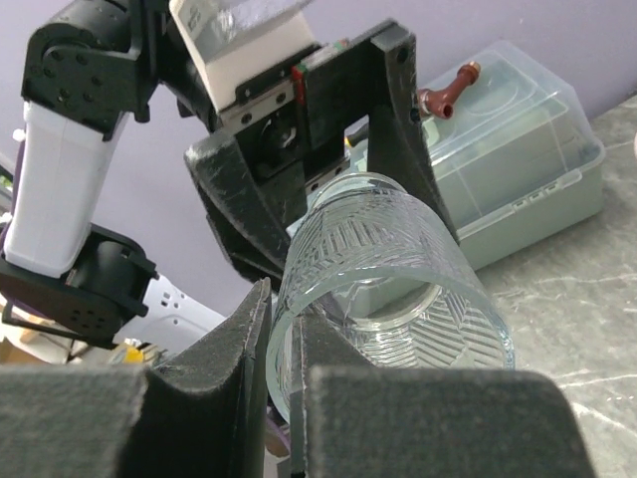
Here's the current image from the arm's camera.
**Question:** which one closer to camera, pixel (156, 159) or pixel (88, 142)?
**Answer:** pixel (88, 142)

**Question:** which one is more distant pixel (156, 146) or pixel (614, 396)
**Answer:** pixel (156, 146)

**Question:** How far is pixel (45, 159) from where the picture was taken?
**Answer:** approximately 30.0 centimetres

**Question:** In the actual world, pixel (186, 129) is how far from pixel (510, 29)?
**Answer:** approximately 49.9 centimetres

**Question:** Camera distance of pixel (510, 29)?
**Answer:** approximately 62.7 centimetres

